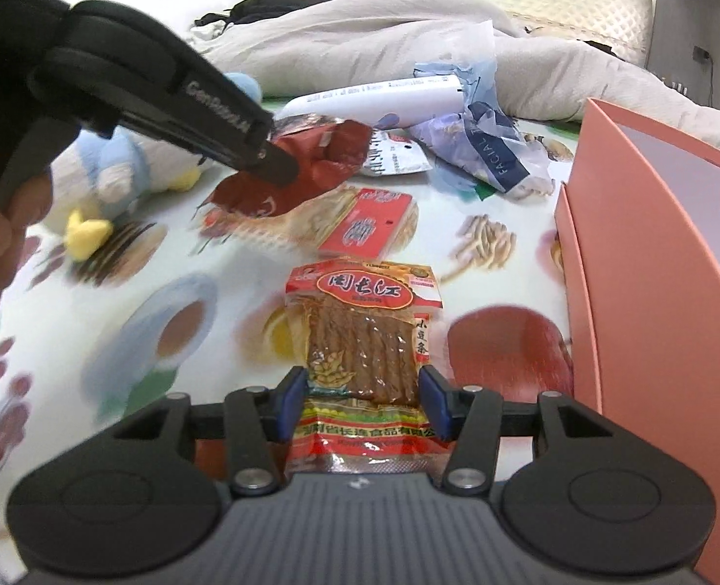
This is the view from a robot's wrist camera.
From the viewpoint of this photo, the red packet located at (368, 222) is 28.2 cm away.
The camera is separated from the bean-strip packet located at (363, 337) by 15.5 cm.
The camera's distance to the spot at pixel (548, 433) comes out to 6.8 cm.
